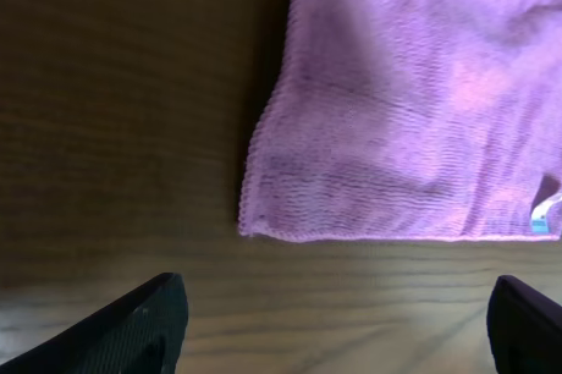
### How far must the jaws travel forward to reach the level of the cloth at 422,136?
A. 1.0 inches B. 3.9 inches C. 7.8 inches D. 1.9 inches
B

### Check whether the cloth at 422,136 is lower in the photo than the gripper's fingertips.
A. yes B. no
B

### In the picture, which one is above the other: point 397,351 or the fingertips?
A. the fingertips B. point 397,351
A

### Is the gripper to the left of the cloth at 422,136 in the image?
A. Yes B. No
A

